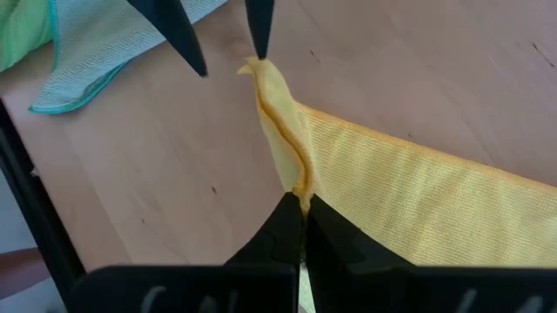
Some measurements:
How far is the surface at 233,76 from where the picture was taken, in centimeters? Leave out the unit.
22.9
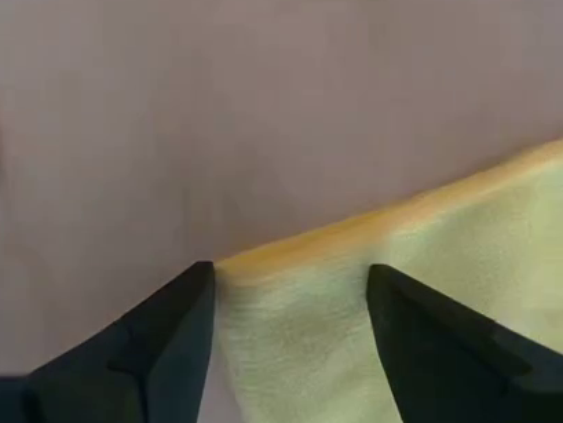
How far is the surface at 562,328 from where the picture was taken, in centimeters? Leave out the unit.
12.8
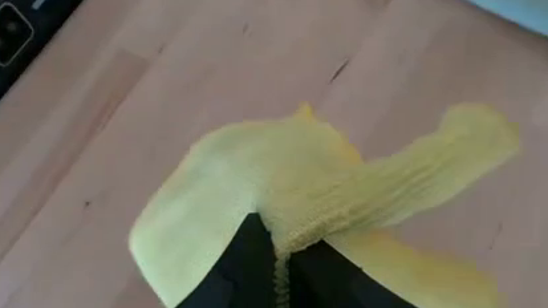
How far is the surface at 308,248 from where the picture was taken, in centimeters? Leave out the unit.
9.0
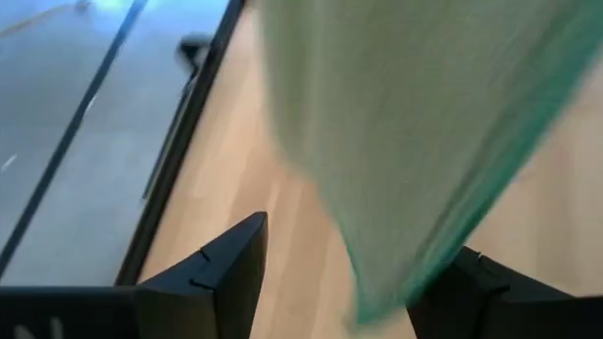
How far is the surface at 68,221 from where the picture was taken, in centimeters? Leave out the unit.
145.3
